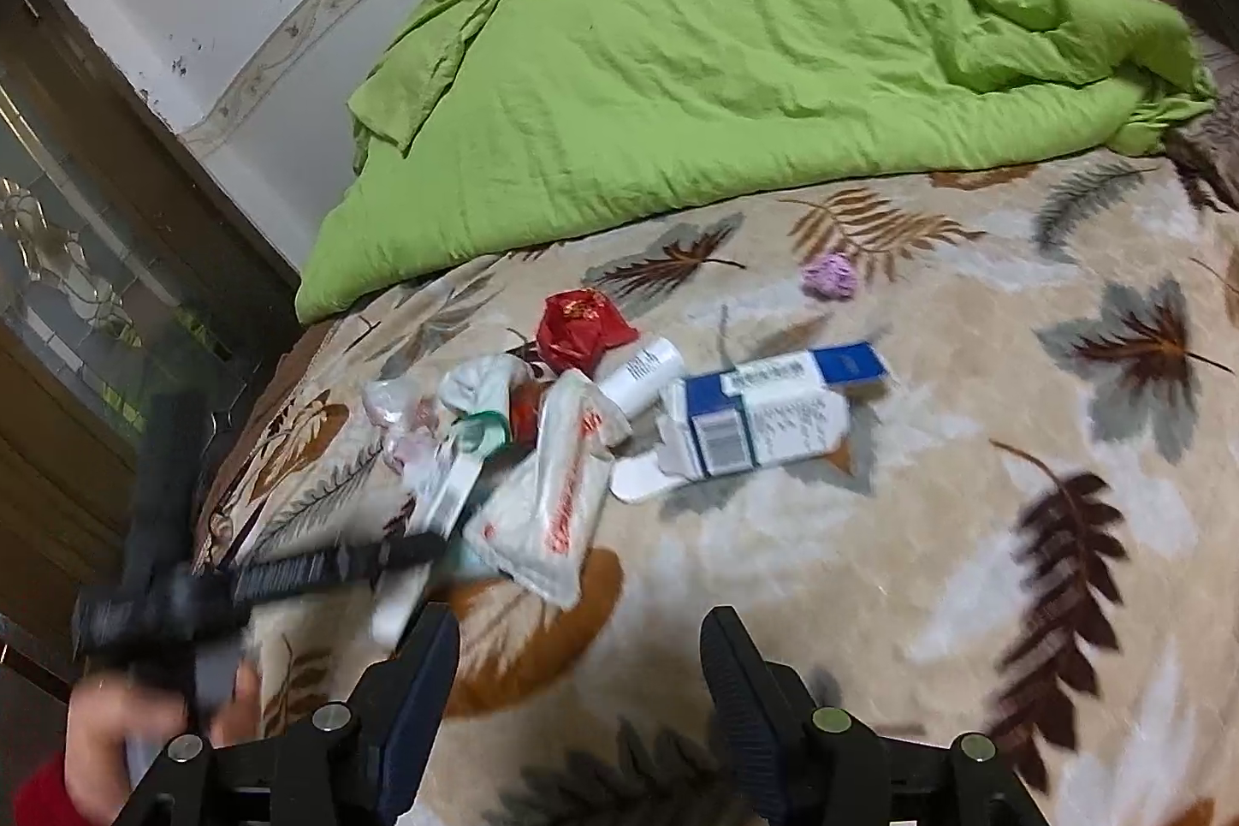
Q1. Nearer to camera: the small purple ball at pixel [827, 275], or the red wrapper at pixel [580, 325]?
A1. the small purple ball

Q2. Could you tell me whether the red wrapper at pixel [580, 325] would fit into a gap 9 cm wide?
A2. yes

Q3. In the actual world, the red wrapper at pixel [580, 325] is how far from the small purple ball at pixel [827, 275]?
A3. 17 cm

